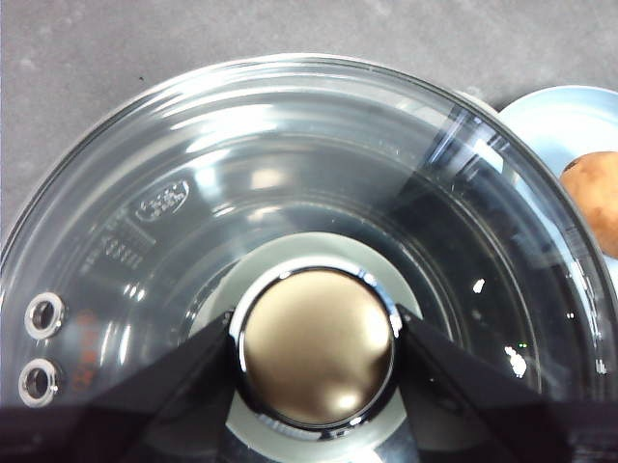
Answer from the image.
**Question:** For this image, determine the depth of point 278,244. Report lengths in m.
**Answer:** 0.124

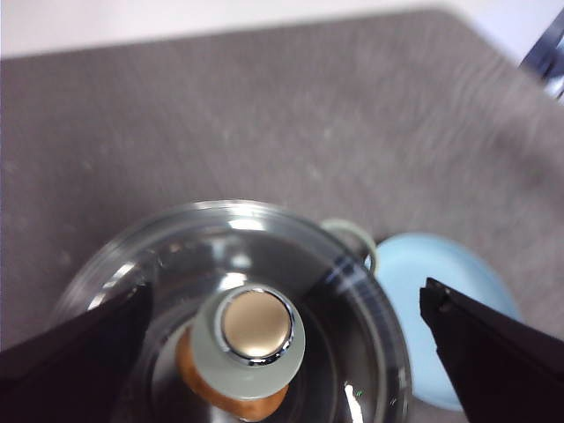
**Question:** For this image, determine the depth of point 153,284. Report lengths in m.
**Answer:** 0.306

